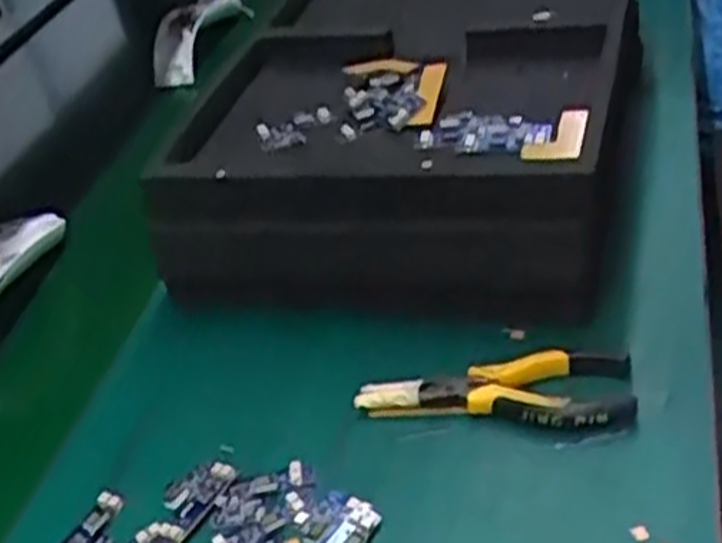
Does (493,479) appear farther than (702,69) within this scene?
No

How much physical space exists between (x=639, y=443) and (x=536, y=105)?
317 millimetres

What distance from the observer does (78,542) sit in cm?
55.8

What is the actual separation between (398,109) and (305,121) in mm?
69

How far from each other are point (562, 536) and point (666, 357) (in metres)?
0.143

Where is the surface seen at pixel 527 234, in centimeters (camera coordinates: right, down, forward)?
(9.9, -2.2, 58.5)

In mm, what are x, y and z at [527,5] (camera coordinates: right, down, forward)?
(133, -213, 790)

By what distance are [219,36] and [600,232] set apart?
2.227ft

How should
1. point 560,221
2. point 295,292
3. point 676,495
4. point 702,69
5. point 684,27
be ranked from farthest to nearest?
1. point 702,69
2. point 684,27
3. point 295,292
4. point 560,221
5. point 676,495

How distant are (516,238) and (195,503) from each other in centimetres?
24.1

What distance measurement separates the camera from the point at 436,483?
54.0 cm

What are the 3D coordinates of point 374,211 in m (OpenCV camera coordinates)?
(0.008, -0.036, 0.597)

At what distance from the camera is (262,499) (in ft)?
1.814

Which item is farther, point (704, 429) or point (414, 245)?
point (414, 245)

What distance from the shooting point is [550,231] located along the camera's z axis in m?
0.580

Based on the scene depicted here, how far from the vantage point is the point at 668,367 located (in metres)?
0.576

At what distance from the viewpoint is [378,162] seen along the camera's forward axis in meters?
0.658

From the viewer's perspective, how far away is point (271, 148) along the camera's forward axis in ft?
2.335

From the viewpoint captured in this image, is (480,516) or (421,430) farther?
(421,430)

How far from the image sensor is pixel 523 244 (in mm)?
592

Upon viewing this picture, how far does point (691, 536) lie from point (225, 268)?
0.345m

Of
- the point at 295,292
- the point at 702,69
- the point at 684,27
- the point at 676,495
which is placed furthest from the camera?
the point at 702,69

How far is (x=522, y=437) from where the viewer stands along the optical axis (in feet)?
1.842
